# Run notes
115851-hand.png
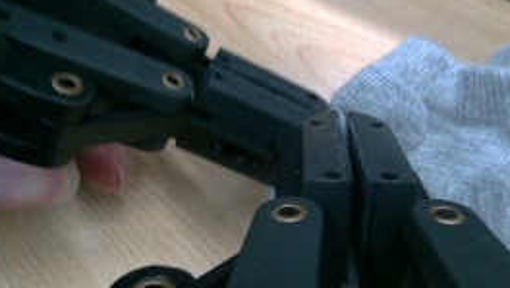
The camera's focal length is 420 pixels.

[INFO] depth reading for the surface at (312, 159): 0.079 m
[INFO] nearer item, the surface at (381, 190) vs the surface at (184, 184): the surface at (381, 190)
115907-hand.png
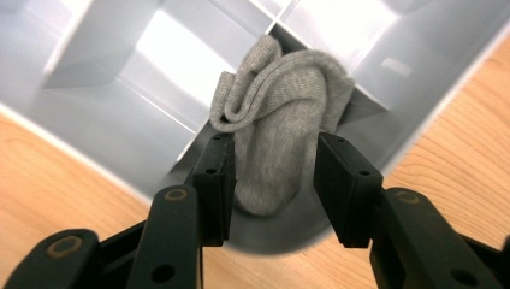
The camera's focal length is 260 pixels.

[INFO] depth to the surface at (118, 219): 0.179 m
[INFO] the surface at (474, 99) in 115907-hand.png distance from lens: 0.166 m
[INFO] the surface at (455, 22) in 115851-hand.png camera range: 0.159 m
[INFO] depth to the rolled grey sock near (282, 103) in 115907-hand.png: 0.092 m
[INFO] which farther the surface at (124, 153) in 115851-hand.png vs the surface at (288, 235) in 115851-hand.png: the surface at (124, 153) in 115851-hand.png
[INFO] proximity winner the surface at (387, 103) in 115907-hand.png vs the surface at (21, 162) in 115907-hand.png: the surface at (387, 103) in 115907-hand.png
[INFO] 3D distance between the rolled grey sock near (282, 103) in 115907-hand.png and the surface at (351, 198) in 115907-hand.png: 0.040 m
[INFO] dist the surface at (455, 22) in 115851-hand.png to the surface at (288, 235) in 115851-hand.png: 0.138 m
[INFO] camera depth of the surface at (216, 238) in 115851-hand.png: 0.130 m
